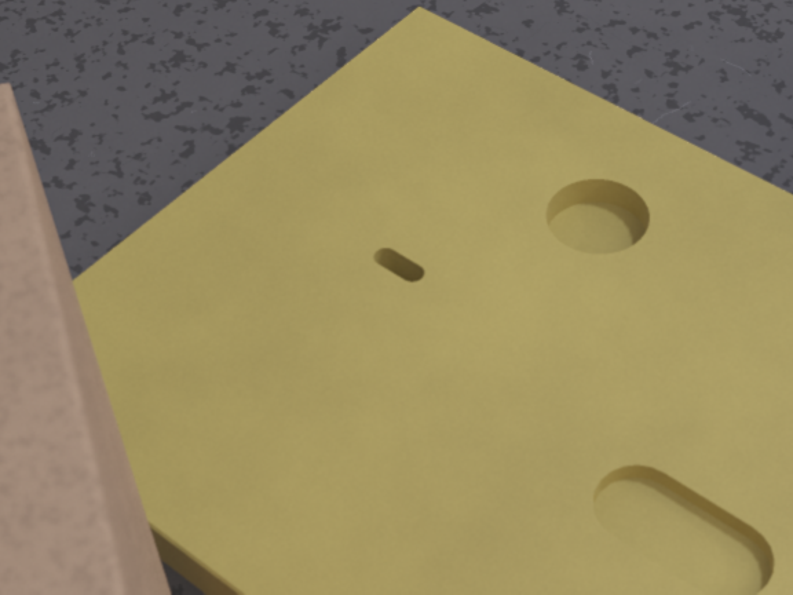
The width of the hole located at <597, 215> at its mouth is 2 cm.
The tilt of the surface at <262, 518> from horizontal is 0°.
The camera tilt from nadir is 41°.
